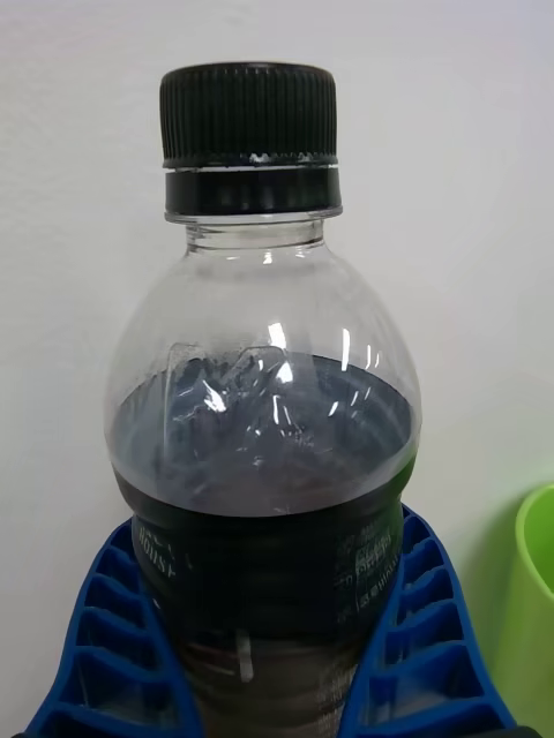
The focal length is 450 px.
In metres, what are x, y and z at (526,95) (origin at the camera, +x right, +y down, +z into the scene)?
(0.107, -0.117, 0.191)

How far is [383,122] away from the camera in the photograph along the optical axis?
180 mm

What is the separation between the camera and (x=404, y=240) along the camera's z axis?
0.193 metres

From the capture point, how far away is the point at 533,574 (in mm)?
248

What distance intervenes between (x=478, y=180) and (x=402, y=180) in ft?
0.120

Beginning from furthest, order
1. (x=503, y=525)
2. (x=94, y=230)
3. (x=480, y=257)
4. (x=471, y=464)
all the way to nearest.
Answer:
(x=503, y=525) → (x=471, y=464) → (x=480, y=257) → (x=94, y=230)

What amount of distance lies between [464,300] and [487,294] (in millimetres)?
14

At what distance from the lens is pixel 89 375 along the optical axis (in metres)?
0.168

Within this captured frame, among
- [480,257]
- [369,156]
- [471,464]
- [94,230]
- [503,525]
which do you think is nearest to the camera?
[94,230]

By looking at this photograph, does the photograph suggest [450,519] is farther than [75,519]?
Yes

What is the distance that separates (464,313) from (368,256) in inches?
2.44

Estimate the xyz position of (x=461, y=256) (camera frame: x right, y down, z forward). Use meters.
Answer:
(0.084, -0.052, 0.205)

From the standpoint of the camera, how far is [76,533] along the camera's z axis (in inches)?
7.32

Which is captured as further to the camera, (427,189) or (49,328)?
(427,189)

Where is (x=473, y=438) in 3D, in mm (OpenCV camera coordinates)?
(114, 39, 259)

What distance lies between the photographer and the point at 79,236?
15.8 centimetres

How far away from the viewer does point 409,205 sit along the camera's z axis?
18.9cm

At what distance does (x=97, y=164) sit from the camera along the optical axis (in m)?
0.155

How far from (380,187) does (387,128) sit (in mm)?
22

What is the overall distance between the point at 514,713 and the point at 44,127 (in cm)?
39.2

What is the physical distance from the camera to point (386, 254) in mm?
193

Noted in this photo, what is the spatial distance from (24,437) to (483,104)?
225 mm

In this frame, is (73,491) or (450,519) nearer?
(73,491)
